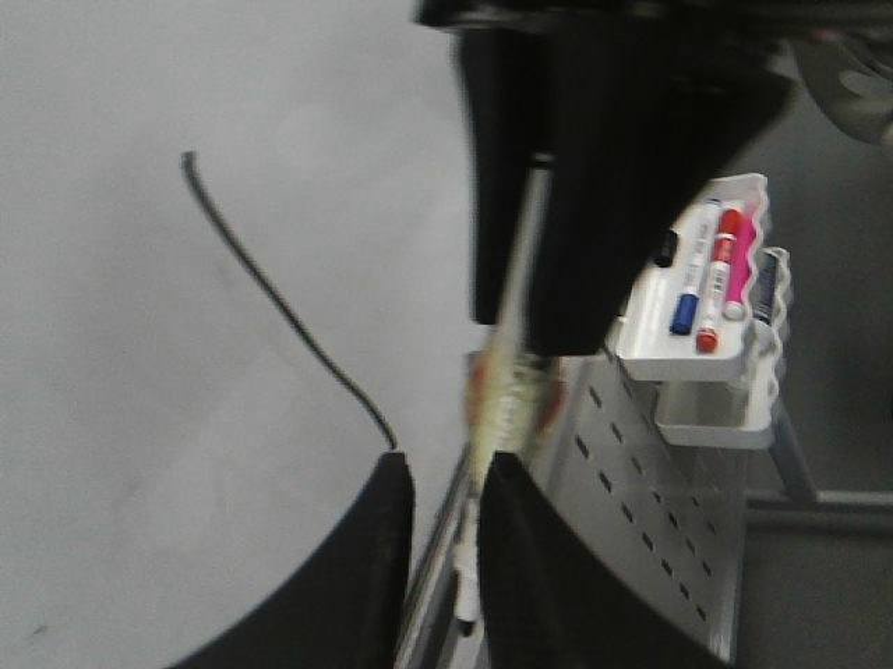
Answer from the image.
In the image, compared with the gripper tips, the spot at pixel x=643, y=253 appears higher.
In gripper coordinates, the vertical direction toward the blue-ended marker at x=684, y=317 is down.
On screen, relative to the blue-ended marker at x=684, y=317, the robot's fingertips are lower.
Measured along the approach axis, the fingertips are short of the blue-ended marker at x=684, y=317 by 379 mm.
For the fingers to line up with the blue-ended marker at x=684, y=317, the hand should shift 182 mm to the right.
